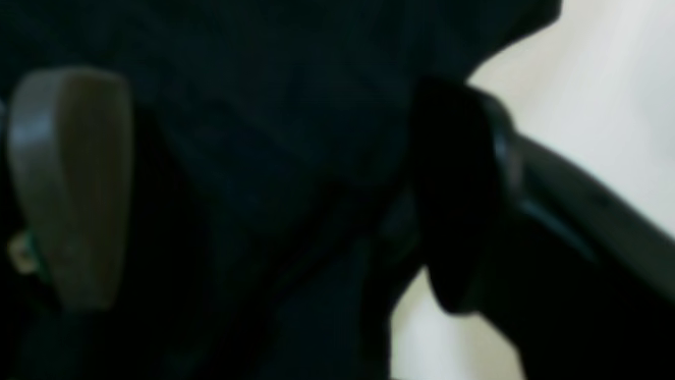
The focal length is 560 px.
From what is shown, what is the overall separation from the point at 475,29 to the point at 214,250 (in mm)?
84

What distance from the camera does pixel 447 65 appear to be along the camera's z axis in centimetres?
14.1

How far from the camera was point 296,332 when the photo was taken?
0.448 ft

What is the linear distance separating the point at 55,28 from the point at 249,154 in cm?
5.3

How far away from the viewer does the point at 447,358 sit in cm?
18.4

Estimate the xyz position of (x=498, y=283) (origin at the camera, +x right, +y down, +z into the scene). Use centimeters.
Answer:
(2.2, 1.3, 8.2)

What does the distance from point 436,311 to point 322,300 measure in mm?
54

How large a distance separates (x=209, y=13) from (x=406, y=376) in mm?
124

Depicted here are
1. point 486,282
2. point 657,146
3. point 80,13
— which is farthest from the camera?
point 657,146

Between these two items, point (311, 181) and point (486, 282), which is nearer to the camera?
point (486, 282)

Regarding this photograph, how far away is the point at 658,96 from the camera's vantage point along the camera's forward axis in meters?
0.186

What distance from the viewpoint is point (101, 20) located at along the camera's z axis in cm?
12.0

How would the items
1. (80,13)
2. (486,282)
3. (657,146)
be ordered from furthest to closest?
1. (657,146)
2. (80,13)
3. (486,282)

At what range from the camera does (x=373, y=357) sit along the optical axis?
147 millimetres

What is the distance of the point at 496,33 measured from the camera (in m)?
0.147

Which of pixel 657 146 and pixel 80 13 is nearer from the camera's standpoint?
pixel 80 13

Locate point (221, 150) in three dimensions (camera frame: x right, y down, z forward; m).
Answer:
(-0.028, -0.009, 0.130)

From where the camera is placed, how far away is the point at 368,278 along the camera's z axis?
14.3 centimetres

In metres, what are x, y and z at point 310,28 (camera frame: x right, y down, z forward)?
(-0.007, -0.039, 0.133)

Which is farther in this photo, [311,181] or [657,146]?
[657,146]

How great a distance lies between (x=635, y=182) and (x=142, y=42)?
0.517 feet

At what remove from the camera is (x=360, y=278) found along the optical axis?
0.463ft

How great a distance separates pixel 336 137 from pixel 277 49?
0.083ft
